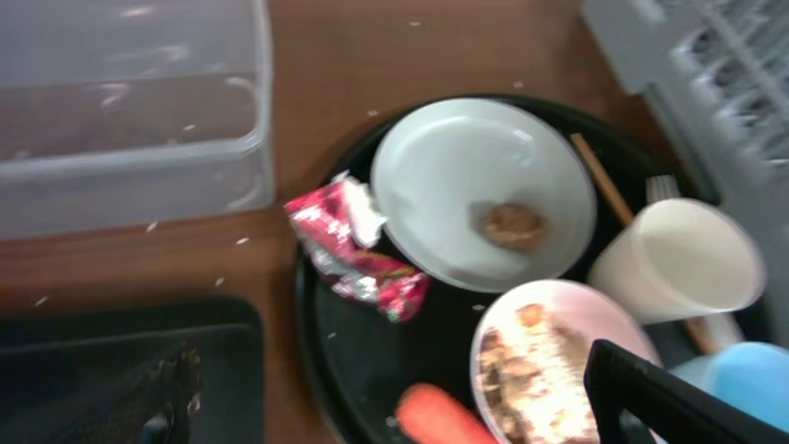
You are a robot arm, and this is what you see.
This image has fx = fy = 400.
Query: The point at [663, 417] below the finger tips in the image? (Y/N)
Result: Y
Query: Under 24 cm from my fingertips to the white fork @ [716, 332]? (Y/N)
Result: N
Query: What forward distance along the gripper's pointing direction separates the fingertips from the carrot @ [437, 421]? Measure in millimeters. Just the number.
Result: 90
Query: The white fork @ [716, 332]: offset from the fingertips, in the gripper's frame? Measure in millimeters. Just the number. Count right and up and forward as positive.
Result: (249, -140, 168)
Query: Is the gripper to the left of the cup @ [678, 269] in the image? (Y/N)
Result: Y
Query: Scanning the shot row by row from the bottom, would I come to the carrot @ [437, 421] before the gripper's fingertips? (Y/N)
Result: Y
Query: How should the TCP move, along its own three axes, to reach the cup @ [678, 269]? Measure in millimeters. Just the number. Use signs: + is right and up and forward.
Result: (200, -82, 167)
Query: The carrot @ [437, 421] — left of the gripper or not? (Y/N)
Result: N
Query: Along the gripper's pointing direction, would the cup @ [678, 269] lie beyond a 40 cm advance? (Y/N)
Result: N
